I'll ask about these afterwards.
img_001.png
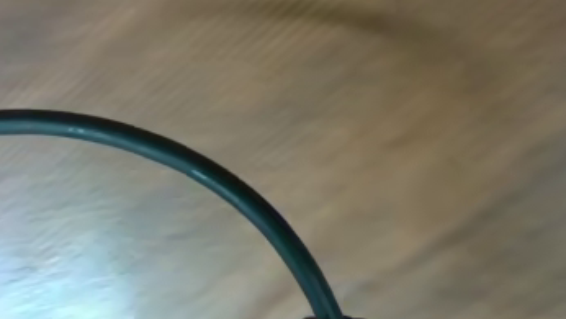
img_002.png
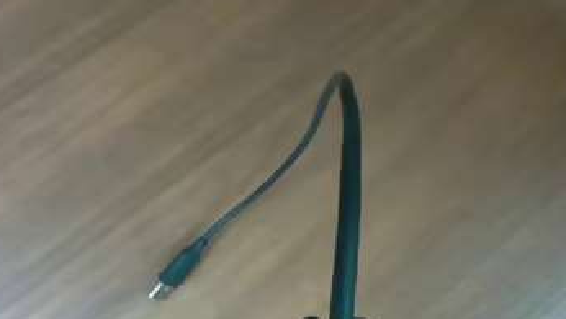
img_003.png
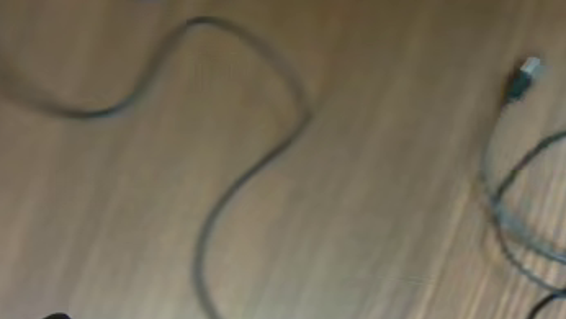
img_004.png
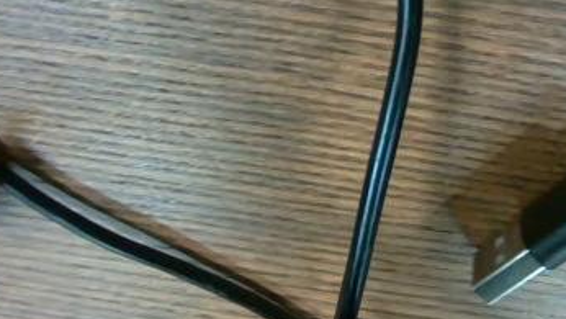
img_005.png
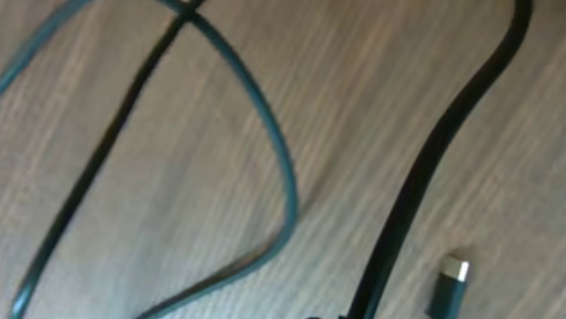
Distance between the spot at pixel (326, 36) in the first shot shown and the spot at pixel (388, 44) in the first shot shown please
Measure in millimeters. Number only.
15
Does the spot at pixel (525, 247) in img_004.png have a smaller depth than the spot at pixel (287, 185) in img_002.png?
yes
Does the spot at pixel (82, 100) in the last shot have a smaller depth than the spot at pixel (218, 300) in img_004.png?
no
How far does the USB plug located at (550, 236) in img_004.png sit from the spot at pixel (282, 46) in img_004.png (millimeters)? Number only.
53
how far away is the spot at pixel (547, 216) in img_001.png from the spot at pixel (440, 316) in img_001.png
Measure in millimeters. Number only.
36
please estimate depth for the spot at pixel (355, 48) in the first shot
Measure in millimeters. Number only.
126
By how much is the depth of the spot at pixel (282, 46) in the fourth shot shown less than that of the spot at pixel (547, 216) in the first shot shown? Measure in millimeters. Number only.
36
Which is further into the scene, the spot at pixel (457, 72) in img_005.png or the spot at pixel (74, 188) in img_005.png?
spot at pixel (74, 188) in img_005.png
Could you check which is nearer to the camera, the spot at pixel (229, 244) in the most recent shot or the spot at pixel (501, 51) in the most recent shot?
spot at pixel (501, 51) in the most recent shot
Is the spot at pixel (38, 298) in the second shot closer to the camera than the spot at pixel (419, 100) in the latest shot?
no
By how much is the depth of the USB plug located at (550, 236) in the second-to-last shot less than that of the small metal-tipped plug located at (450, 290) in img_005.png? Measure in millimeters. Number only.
101
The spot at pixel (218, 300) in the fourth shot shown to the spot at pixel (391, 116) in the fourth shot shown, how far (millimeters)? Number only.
60
